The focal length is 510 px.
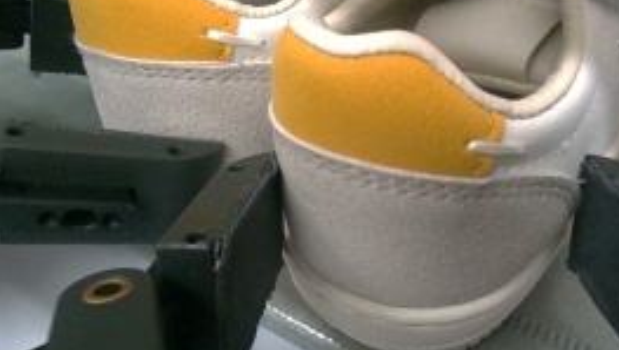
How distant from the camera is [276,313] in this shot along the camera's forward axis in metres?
0.122

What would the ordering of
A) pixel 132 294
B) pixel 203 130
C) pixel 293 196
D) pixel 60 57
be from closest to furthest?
pixel 132 294 < pixel 293 196 < pixel 203 130 < pixel 60 57

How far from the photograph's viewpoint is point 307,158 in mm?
92

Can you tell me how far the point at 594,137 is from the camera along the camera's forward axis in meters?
0.084

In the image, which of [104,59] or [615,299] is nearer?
[615,299]

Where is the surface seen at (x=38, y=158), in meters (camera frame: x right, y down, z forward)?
(-0.048, -0.003, 0.100)

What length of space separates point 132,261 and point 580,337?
0.391 ft

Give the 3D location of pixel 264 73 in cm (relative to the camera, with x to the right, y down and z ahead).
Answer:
(-0.8, -2.0, 10.2)

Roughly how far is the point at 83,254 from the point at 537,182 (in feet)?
0.420

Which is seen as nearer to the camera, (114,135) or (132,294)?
(132,294)

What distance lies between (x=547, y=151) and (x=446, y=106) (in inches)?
0.95

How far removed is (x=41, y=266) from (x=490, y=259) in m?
0.127

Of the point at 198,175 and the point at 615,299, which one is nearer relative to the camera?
the point at 615,299

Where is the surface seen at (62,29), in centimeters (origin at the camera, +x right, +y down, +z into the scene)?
(-7.0, -4.2, 15.7)

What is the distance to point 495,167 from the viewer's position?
0.284 ft

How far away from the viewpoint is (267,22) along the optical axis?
0.329 feet

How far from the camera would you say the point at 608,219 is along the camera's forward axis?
0.254 ft

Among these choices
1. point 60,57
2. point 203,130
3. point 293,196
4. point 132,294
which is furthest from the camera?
point 60,57

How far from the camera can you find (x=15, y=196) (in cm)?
9.8

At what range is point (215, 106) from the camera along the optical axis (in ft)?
0.352

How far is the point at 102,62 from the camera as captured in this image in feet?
0.364

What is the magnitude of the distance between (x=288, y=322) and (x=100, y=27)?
7.6 centimetres

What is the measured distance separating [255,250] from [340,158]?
22 millimetres
